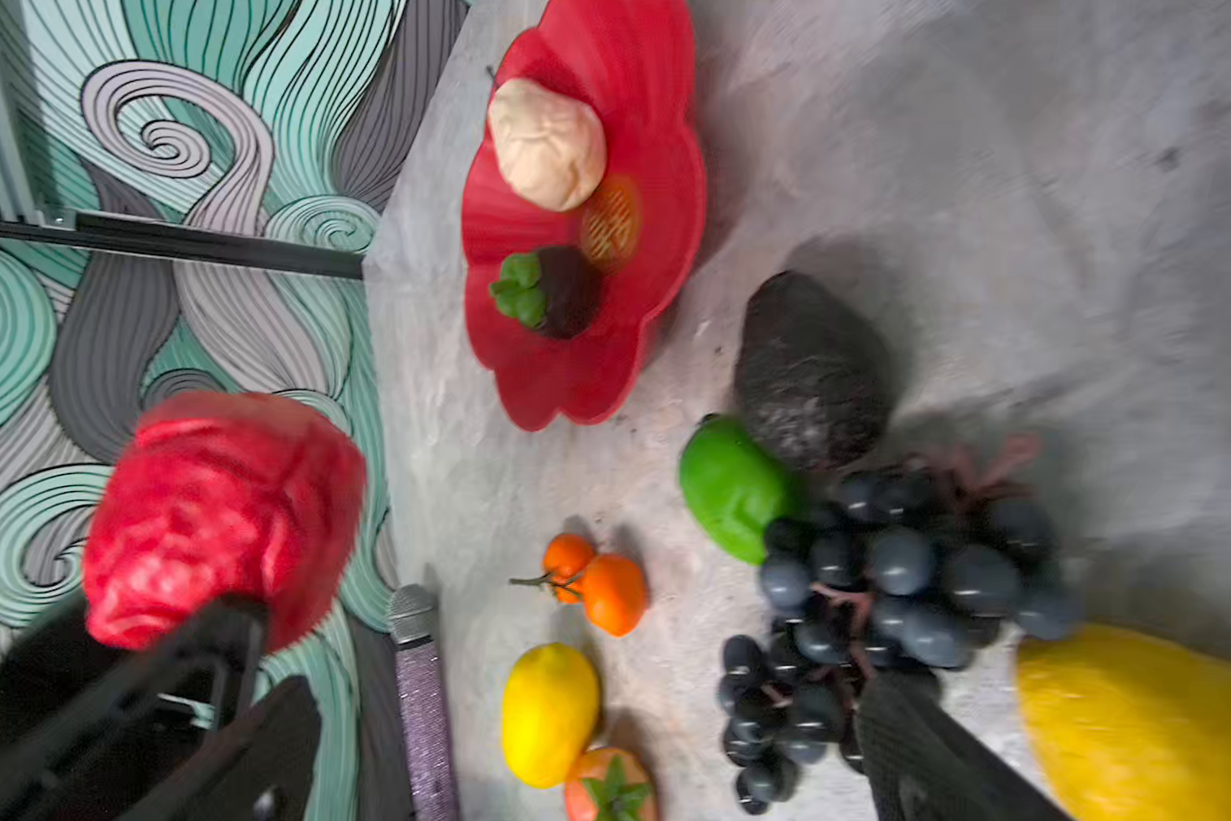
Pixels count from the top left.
If a function returns true when its first argument is farther from the camera, does `check(the glittery microphone, the yellow plastic lemon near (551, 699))` return true?
Yes.
Would a stick that only spans the distance from the camera to the glittery microphone be long enough to touch the yellow plastic lemon from the camera?
Yes.
Suppose the robot wants the glittery microphone to leave its view as fast as possible. Should it rotate the camera left or right?
Right.
To slide the glittery microphone toward the centre of the photo, which side of it should I push, right or left?
Left.
